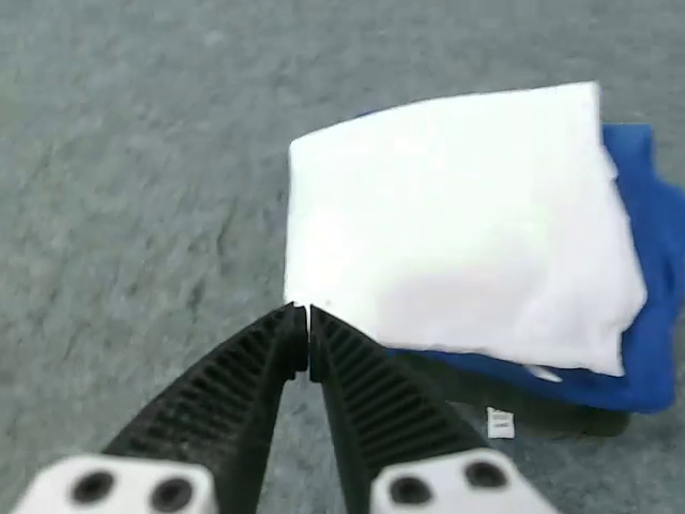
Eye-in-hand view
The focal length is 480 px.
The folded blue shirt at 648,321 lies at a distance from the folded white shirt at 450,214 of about 10.4 centimeters.
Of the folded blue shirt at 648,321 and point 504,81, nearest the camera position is the folded blue shirt at 648,321.
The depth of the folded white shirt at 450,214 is 22.4 centimeters.
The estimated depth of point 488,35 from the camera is 34.1 centimeters.
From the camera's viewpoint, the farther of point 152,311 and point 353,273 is point 152,311.
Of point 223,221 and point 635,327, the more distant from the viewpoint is point 223,221.
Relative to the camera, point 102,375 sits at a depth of 26.2 centimeters.
